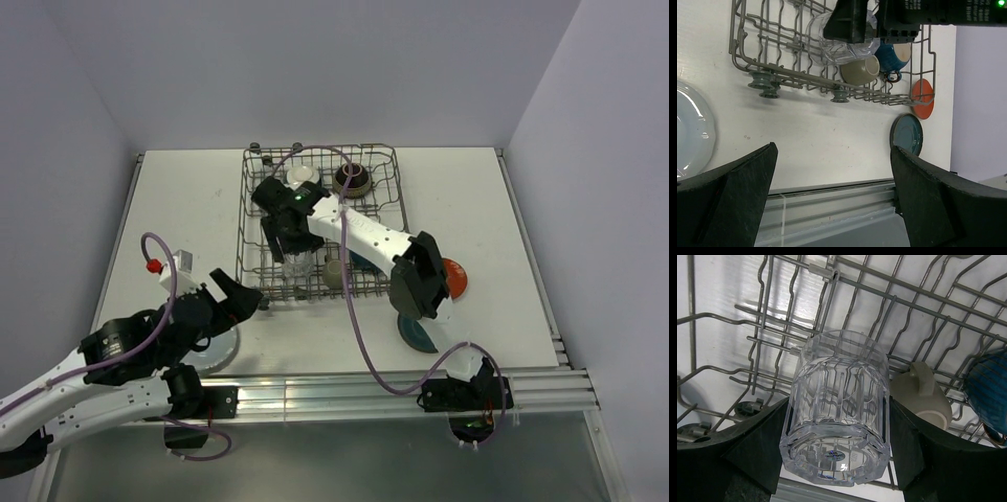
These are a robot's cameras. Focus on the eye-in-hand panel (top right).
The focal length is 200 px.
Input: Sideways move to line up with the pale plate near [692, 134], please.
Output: It comes to 7.2 inches to the left.
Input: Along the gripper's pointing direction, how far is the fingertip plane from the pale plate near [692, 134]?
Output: Approx. 2.7 inches.
